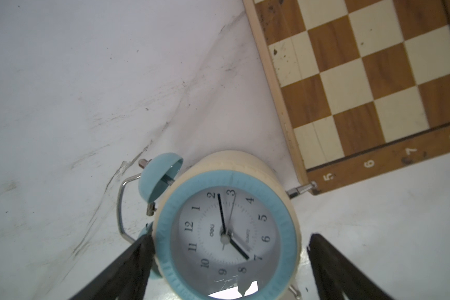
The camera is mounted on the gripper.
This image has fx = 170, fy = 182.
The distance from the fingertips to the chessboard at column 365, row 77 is 0.127 m.
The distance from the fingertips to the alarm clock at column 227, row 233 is 0.008 m.
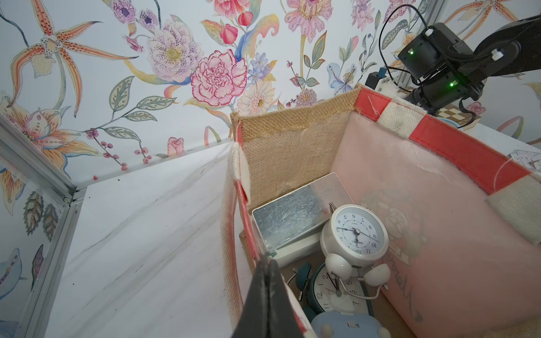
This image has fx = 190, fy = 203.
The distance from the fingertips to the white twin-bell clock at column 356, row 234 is 0.178 m.
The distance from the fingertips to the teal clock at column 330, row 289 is 0.185 m.
